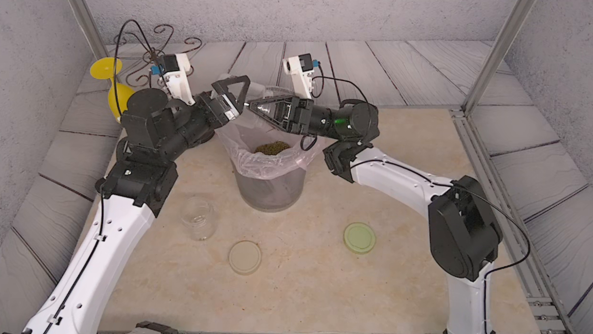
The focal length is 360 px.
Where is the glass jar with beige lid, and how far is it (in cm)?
(200, 223), 86.7 cm
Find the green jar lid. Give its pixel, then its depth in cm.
(358, 236), 92.6 cm
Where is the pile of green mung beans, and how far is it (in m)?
(277, 146), 1.028 m
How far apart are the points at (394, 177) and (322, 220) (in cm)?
41.0
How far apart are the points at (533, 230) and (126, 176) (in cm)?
103.1
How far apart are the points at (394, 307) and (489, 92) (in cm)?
76.5
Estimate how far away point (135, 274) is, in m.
0.880
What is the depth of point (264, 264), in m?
0.890
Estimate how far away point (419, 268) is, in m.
0.883
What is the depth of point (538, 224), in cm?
95.2
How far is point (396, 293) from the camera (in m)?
0.843
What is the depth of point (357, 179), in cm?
66.8
